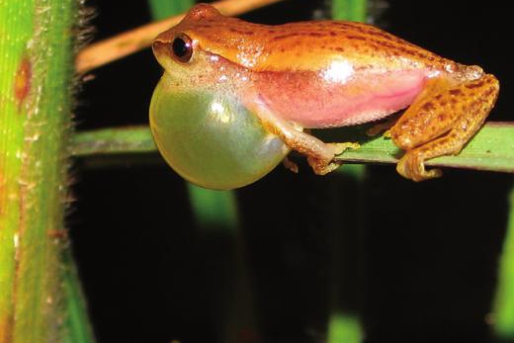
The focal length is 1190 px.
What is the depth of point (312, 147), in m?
0.083
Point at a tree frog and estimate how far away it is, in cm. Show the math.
Location: (304, 96)
Opposite edges: (153, 96), (494, 96)
Apparent span = 494 - 153 = 341 px
Actual span ≈ 2.4 cm
Distance from the camera = focal length · actual span / apparent span = 1190 · 2.4 / 341 = 8.4 cm
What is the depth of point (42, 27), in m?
0.077
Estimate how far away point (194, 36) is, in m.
0.085
